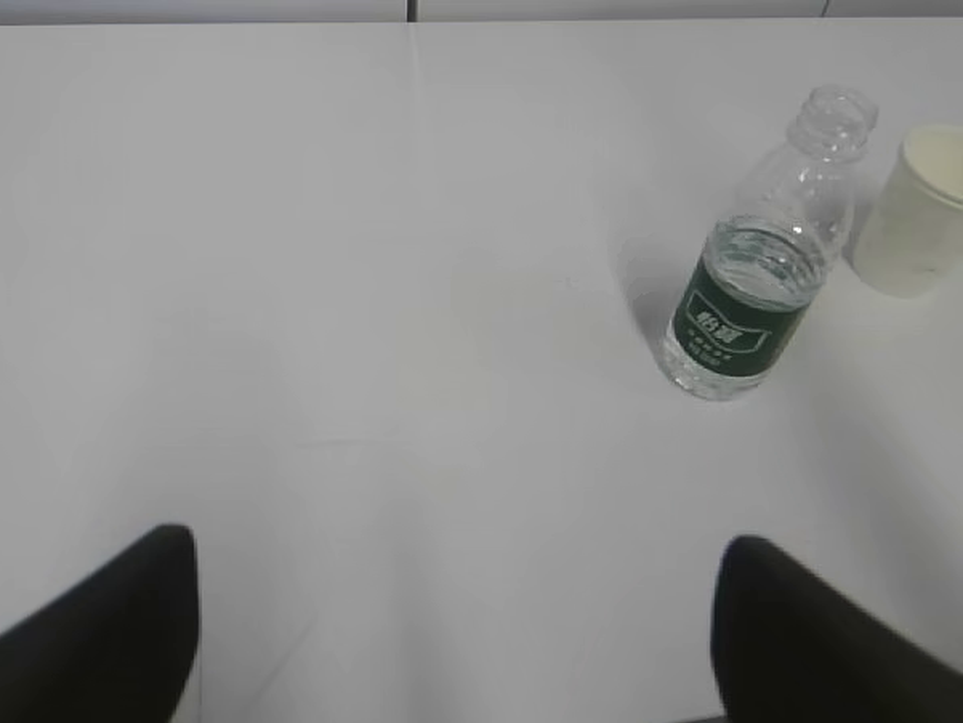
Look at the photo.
the cup left/right from fingers: Right: 0.264 meters.
left or right the bottle: Right.
